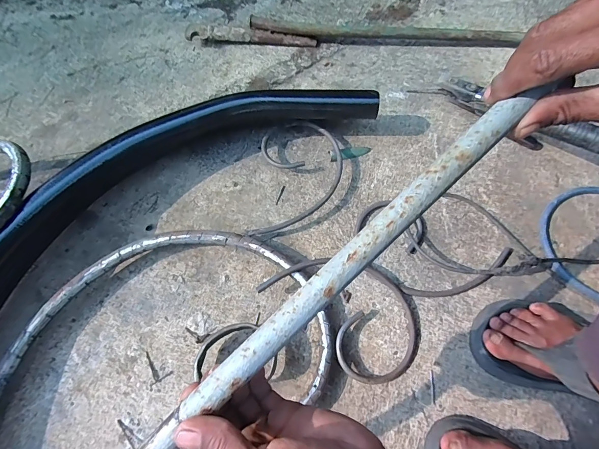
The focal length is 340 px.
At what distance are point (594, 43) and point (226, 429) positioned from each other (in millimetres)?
297

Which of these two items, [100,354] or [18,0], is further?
[18,0]

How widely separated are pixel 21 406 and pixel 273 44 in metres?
0.721

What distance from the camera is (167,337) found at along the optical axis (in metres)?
0.484

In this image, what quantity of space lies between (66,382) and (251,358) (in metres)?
0.401

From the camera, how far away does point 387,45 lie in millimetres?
696

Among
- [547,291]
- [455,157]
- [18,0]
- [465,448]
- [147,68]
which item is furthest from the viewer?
[18,0]

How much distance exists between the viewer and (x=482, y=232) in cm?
54.0

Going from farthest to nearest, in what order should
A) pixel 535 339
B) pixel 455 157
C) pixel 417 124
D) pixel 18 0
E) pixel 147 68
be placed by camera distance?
pixel 18 0, pixel 147 68, pixel 417 124, pixel 535 339, pixel 455 157

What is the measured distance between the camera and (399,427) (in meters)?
0.438

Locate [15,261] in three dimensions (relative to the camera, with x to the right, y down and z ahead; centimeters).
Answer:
(-42.7, 5.6, 51.4)

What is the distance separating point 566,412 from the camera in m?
0.445

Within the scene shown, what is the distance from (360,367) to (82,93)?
700 millimetres

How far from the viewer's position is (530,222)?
547 mm

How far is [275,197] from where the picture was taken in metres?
0.565

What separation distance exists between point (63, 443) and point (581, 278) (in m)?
0.755

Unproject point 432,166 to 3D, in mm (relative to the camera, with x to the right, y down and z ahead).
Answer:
(88, -38, 227)

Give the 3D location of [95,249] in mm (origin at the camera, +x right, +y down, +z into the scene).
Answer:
(-316, 39, 532)

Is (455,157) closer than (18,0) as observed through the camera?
Yes

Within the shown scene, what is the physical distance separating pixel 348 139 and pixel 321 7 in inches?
13.58

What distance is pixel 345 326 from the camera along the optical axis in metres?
0.466

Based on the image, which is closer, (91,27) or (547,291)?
(547,291)

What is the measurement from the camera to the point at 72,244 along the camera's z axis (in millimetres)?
541
